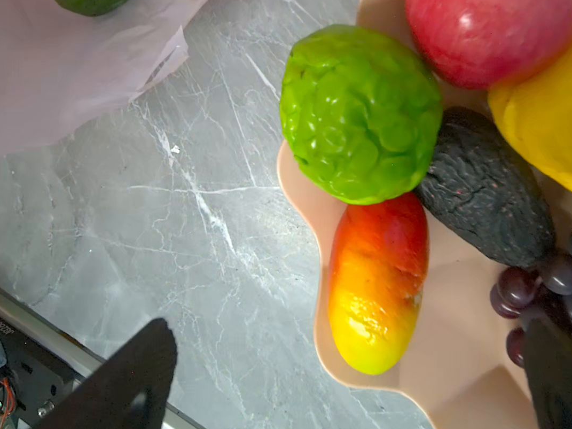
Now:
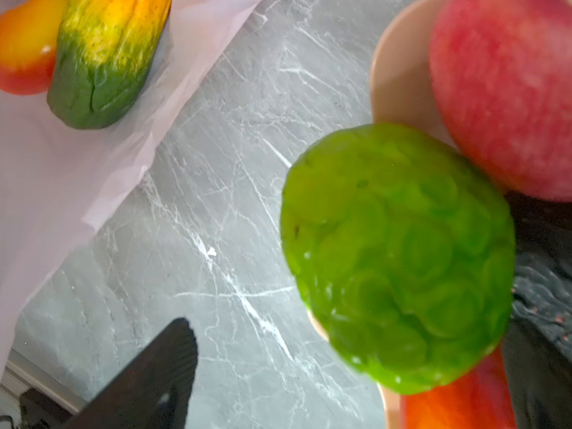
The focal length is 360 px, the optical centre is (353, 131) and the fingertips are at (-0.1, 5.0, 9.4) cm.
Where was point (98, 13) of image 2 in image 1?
out of view
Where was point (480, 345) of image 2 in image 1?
[410, 170]
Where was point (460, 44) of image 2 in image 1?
out of view
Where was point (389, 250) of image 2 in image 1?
[366, 85]
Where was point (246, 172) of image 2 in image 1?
[224, 81]
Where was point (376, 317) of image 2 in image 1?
[351, 126]
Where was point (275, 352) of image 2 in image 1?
[219, 245]
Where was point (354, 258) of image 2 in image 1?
[344, 86]
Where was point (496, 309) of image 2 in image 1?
[423, 144]
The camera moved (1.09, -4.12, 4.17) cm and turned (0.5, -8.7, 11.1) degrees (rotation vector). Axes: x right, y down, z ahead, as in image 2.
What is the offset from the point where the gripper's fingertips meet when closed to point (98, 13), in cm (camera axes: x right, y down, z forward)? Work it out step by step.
In image 1: out of view, so can't triangulate
Estimated depth ≈ 20.8 cm
Right of the camera ≈ -14.7 cm
Down from the camera ≈ -6.4 cm
Offset = (right, down, depth) − fingertips = (-14.7, -6.4, 20.8) − (-0.1, 5.0, 9.4) = (-14.6, -11.4, 11.4) cm
Between the fingers? no
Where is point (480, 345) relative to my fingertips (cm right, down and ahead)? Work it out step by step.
In image 1: (410, 170)
Lens distortion: small
With the camera's turn undone = (410, 170) rotated by (-0.5, 8.7, -11.1) degrees = (475, 157)
Disparity in y = 157 − 345 = -188 px
Pixels from centre = 157 − 131 = 26 px
Depth = (focal length × move down − pixels from centre × move ahead) ÷ disparity = (360 × (-4.12) − 26 × 4.17) ÷ (-188) = (-1483.2 − 108.42) ÷ (-188) = -1591.62 ÷ (-188) = 8.5 cm
Right of the camera ≈ 3.0 cm
Down from the camera ≈ 4.7 cm
Offset = (right, down, depth) − fingertips = (3.0, 4.7, 8.5) − (-0.1, 5.0, 9.4) = (3.1, -0.3, -0.9) cm
Between the fingers? maybe
